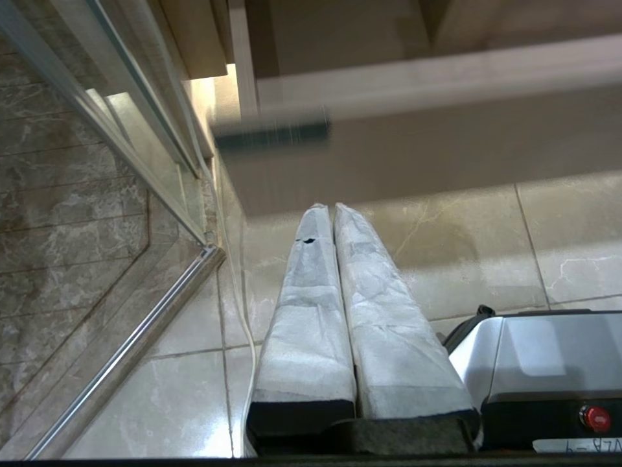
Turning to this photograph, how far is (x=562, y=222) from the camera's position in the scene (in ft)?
2.630

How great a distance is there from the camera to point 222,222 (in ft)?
2.419

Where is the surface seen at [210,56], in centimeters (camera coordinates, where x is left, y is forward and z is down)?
(14.0, 56.9, -24.3)

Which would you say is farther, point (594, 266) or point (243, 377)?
point (594, 266)

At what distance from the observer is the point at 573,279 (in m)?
0.773

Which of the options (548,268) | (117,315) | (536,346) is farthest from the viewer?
(548,268)

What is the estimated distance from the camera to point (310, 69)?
1.843 ft

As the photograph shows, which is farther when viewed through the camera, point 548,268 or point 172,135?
point 548,268

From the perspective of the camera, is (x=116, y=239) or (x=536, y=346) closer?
(x=536, y=346)

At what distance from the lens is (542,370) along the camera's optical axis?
499 millimetres

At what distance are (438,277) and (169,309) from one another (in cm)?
46.7

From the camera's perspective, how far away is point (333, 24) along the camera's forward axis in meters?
0.580

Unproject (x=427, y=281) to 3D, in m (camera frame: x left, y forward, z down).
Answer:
(-0.205, 0.750, 0.086)

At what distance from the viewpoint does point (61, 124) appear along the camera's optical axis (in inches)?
29.71

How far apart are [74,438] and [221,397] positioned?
229 mm

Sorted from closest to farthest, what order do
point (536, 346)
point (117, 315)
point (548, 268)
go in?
1. point (536, 346)
2. point (117, 315)
3. point (548, 268)

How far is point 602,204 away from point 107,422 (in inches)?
37.77

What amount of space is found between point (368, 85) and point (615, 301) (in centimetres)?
60.0

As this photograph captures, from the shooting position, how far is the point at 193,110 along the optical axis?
0.592 metres

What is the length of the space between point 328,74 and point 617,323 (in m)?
0.475

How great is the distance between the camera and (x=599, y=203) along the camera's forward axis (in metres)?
0.818

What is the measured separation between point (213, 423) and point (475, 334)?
0.418m

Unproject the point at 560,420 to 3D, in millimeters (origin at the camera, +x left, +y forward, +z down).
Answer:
(-286, 488, 215)
